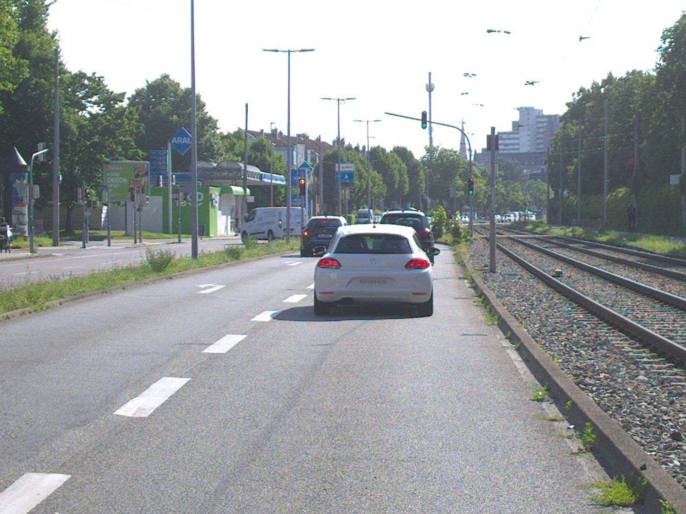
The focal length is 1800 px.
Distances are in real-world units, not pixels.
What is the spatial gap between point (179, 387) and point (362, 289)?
408 inches

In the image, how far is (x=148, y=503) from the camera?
376 inches

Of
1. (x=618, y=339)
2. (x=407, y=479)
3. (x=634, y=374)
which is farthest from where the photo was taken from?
(x=618, y=339)

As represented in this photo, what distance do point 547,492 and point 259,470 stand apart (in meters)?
1.83

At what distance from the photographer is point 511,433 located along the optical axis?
1278cm

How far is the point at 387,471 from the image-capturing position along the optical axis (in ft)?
35.3

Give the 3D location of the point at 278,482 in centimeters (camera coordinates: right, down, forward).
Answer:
(-37, 128, 1027)

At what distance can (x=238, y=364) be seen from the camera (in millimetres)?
18156

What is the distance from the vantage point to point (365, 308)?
2591cm

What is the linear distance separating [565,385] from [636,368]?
1903mm

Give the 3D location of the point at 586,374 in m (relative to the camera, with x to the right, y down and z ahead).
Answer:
(2.24, 1.07, 16.49)

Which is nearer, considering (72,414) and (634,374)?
(72,414)

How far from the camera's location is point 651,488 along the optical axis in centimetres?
983

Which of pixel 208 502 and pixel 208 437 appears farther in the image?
pixel 208 437

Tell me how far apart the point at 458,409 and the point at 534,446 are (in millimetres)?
2354

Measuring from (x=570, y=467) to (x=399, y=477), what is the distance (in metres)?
1.18

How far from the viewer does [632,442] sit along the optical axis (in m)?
11.2

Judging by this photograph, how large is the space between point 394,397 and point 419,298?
35.8 ft

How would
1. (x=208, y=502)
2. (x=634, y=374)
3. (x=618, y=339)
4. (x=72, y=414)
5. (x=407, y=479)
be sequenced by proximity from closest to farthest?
(x=208, y=502), (x=407, y=479), (x=72, y=414), (x=634, y=374), (x=618, y=339)

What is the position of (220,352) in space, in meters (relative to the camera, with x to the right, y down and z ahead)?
(-1.32, 1.02, 19.46)

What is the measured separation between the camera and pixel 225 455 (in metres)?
11.4

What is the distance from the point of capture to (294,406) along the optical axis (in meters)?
14.3

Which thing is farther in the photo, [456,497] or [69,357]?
[69,357]
